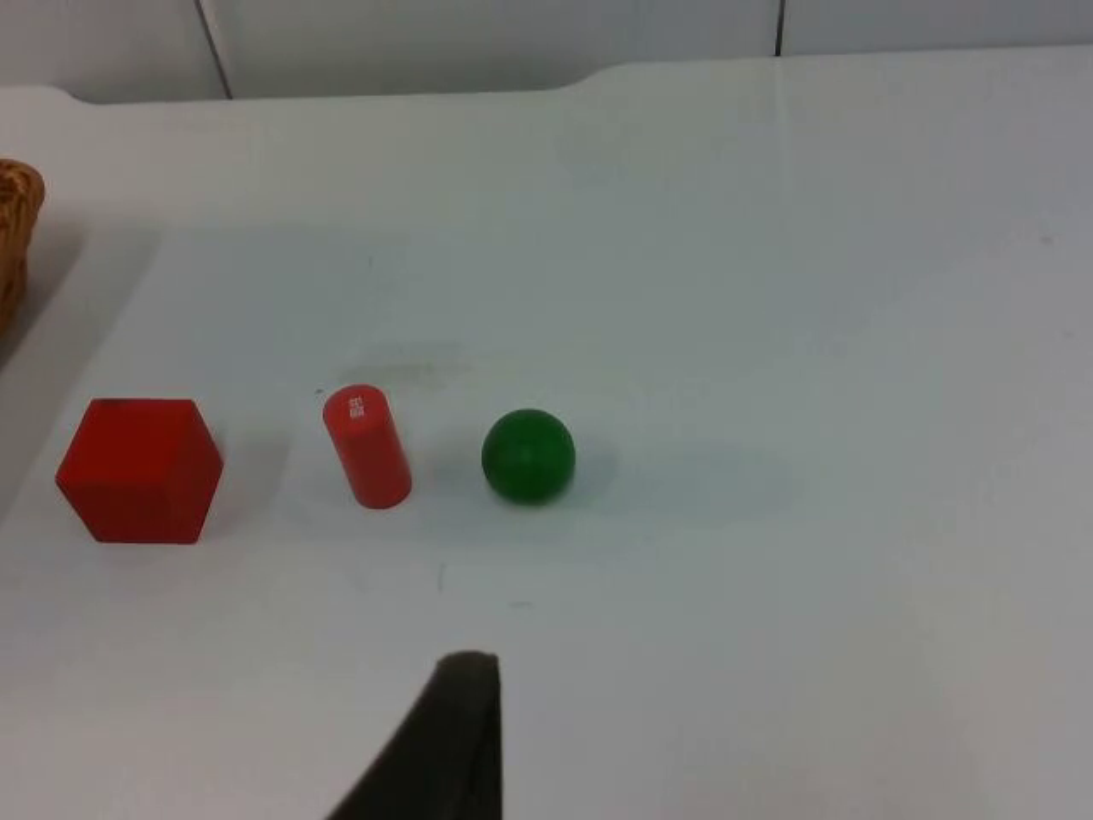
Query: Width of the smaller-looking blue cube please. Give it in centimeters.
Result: No smaller-looking blue cube in view.
Query: Am I right that the red cube is wider than 4 cm?
Result: Yes.
